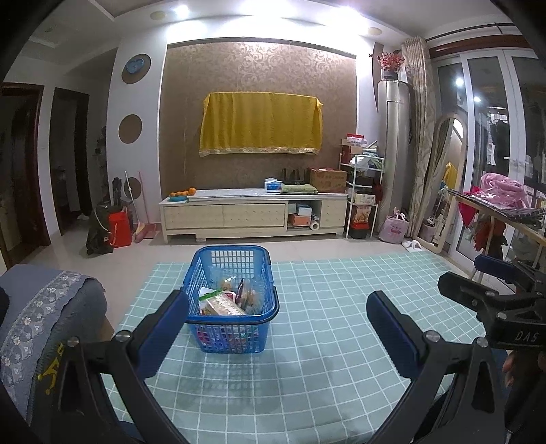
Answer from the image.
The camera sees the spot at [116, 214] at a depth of 1.51 metres.
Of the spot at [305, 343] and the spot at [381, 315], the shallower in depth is the spot at [381, 315].
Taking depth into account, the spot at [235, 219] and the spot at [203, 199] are 0.33 metres apart.
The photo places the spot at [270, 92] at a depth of 1.67 metres.
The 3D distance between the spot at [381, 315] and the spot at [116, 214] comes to 2.08 metres.
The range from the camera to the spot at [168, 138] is 1.72 metres.
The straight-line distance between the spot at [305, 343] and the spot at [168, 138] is 2.08 metres.
